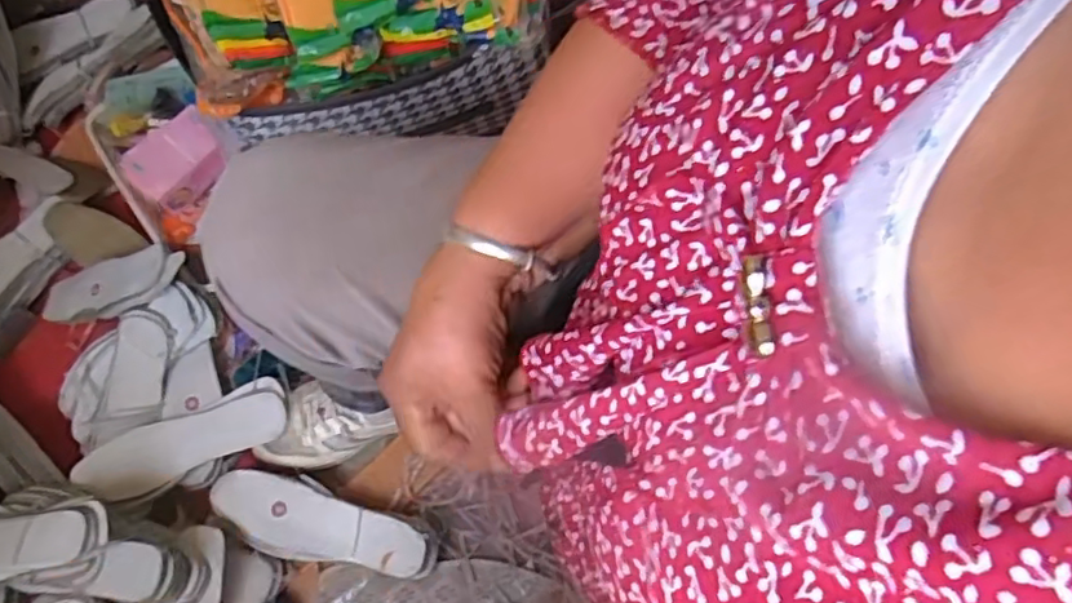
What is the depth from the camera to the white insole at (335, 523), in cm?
77.8
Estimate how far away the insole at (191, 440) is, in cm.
81.6
